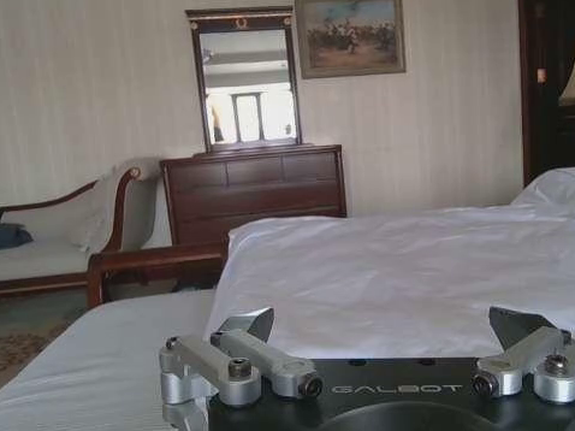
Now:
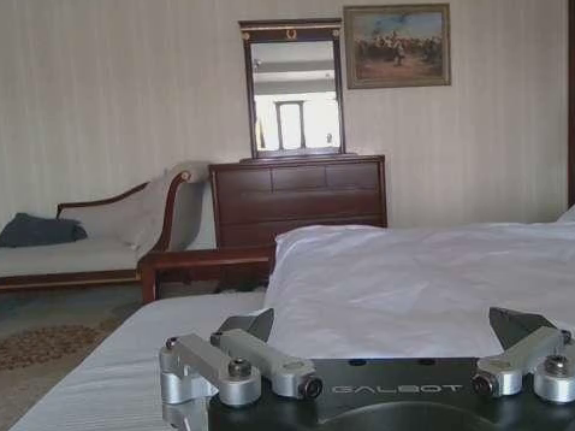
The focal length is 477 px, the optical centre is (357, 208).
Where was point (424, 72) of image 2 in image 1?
[378, 60]
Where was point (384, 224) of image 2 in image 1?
[342, 214]
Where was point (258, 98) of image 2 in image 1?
[211, 90]
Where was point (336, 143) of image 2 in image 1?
[293, 134]
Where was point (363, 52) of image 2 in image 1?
[316, 41]
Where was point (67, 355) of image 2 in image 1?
[13, 366]
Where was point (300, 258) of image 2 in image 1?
[251, 252]
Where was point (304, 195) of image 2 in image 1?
[261, 188]
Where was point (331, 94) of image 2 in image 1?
[286, 85]
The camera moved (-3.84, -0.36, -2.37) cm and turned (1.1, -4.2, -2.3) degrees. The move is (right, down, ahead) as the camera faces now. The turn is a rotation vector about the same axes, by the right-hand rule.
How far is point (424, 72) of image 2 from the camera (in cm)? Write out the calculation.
Match in image 1: (378, 60)
Lens distortion: small
Without the rotation = (378, 60) rotated by (-1.1, 4.2, 2.3) degrees = (419, 71)
Shift in x = 419 − 424 = -5 px, too small to triangulate
Depth by eye ≈ 362.1 cm
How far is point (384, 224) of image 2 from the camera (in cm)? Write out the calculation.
Match in image 1: (342, 214)
Lens distortion: small
Without the rotation = (342, 214) rotated by (-1.1, 4.2, 2.3) degrees = (377, 223)
Shift in x = 377 − 384 = -7 px, too small to triangulate
Depth by eye ≈ 325.4 cm
